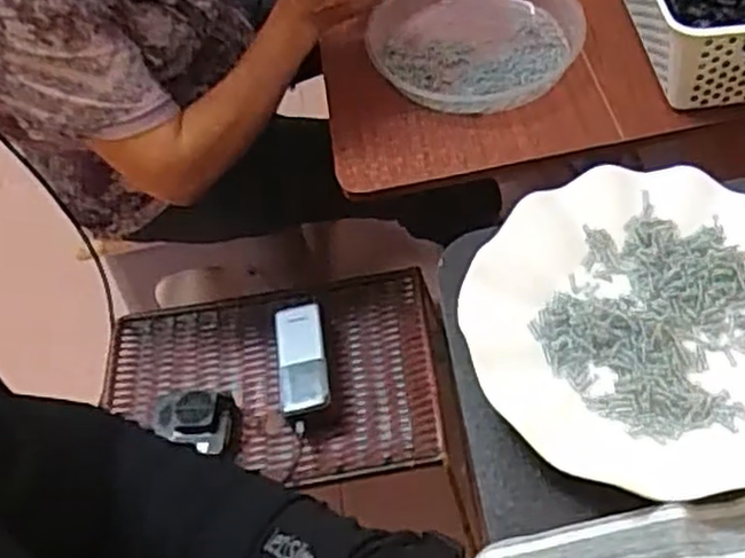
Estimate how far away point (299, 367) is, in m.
0.843
